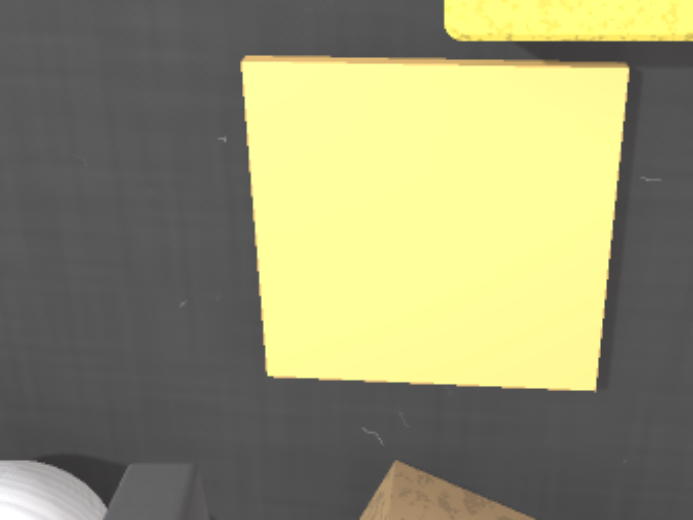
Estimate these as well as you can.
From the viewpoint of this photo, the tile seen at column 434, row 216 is 216 millimetres away.
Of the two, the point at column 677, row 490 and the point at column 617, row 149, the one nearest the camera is the point at column 617, row 149.
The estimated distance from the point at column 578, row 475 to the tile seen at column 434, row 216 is 92 millimetres.
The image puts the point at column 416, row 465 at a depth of 260 millimetres.
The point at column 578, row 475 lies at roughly 254 millimetres from the camera.
